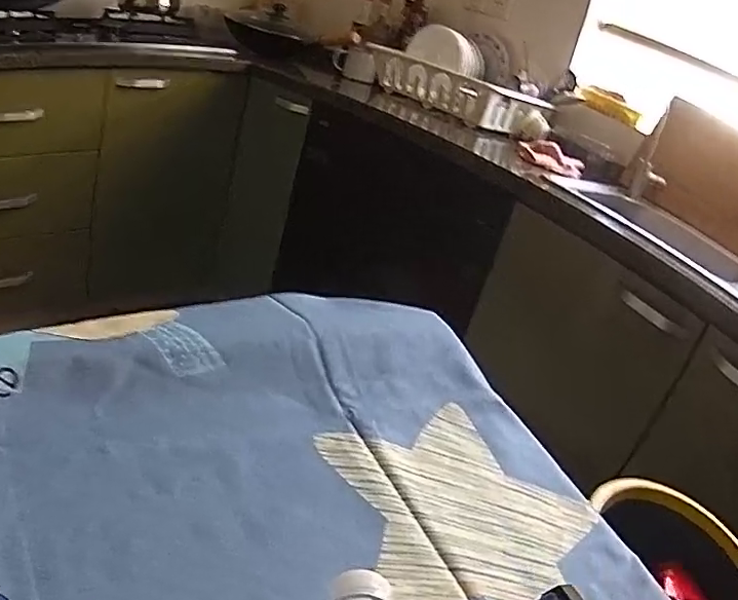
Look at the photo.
Checking: how far is the point at (674, 173) from my camera right now? (Unit: centimetres) Return JSON.
Answer: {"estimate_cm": 132.9}
Please estimate how far the point at (707, 86) lies from the blue tablecloth at pixel (68, 488). (Unit: centimetres) Return JSON.
Answer: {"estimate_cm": 159.1}
Along the viewing direction, how far away is the bin? (Unit: centimetres) Return JSON.
Answer: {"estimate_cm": 57.3}
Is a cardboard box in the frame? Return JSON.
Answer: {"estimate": false}
